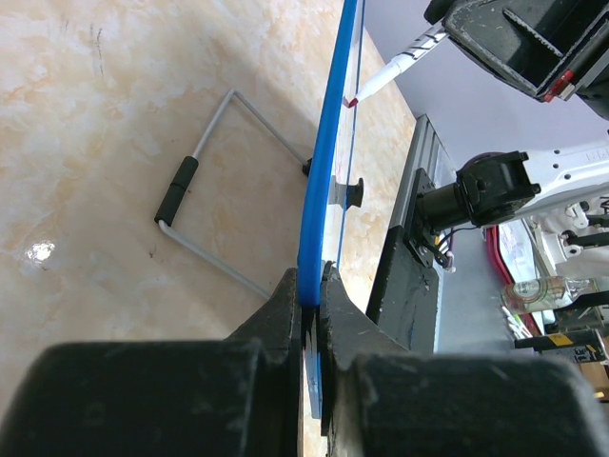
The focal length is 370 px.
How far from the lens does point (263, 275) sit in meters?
0.283

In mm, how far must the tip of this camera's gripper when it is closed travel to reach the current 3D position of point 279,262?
155

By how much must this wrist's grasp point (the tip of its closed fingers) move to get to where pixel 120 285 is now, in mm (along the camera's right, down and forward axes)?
(-102, 11, 48)

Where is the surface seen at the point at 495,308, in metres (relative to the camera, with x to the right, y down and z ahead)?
(0.383, 0.164, 0.760)

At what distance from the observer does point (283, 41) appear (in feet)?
1.364

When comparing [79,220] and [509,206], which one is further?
[509,206]

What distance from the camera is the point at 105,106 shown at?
0.221m

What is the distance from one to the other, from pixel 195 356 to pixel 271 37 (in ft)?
1.398

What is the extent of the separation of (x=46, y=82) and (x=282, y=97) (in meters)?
0.220

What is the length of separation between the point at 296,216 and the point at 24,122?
206 millimetres

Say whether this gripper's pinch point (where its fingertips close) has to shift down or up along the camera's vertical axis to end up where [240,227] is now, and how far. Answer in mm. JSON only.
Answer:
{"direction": "up", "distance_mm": 21}

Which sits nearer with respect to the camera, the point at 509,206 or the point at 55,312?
the point at 55,312

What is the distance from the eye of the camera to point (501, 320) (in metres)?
0.771

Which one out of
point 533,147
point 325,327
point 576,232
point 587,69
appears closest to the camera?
point 325,327

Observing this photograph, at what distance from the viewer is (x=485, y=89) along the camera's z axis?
72.5 cm

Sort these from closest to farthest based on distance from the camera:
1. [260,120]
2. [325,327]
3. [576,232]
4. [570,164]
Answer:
[325,327], [260,120], [570,164], [576,232]

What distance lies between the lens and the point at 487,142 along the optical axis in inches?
31.61

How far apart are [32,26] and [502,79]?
0.272 meters

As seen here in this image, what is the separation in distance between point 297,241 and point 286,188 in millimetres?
50

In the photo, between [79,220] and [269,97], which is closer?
[79,220]

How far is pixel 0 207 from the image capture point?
0.166m

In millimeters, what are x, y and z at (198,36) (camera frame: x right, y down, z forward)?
(-92, -159, 305)

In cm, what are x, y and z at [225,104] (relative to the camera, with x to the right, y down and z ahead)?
(-6.9, -10.3, 30.6)

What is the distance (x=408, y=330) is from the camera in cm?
43.1

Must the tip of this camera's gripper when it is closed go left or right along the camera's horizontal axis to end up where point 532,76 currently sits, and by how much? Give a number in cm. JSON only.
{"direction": "right", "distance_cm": 13.5}

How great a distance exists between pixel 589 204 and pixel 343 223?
1471mm

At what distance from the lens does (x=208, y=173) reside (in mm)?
270
